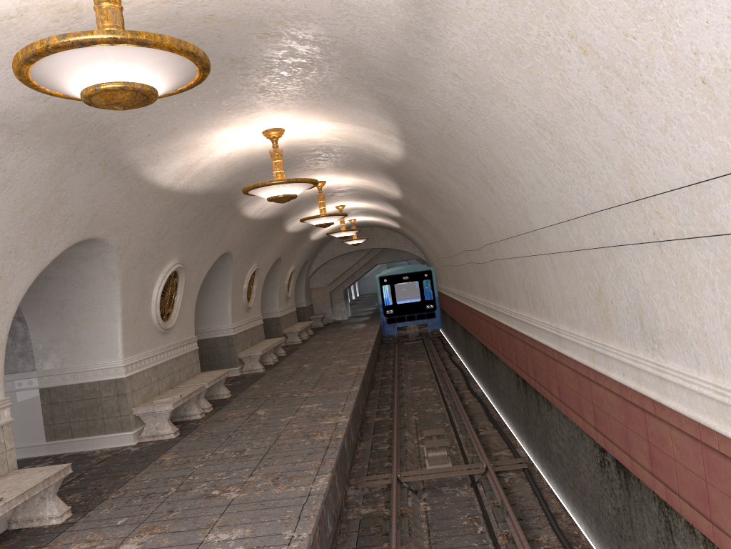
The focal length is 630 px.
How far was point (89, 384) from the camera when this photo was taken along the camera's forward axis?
9.14 metres

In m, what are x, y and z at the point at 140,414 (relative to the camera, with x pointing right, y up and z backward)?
(-3.27, -2.03, -9.20)

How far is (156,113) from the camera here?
6.38 meters

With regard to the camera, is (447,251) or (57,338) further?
(447,251)

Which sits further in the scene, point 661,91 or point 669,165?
point 669,165

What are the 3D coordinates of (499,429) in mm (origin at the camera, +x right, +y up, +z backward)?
(2296, -2652, -10862)

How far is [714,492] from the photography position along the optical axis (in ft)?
10.9

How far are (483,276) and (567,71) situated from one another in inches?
307

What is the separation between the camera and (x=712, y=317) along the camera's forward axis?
9.93ft

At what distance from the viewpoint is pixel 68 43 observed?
2.98 meters

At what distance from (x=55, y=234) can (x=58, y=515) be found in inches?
112

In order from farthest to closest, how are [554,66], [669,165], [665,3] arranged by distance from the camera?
[554,66] > [669,165] > [665,3]

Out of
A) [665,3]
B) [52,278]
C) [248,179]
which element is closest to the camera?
[665,3]

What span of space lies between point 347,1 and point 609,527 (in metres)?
4.97

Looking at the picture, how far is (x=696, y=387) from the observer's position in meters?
3.30

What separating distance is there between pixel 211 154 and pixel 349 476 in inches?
197

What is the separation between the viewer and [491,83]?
4.08 metres

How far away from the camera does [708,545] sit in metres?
3.72

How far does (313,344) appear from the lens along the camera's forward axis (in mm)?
20042

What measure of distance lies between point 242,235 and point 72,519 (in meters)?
8.40

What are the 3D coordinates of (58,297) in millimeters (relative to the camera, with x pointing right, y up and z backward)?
(-4326, -327, -8932)

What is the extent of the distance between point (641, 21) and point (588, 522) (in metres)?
5.56

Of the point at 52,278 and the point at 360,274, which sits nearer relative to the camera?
the point at 52,278
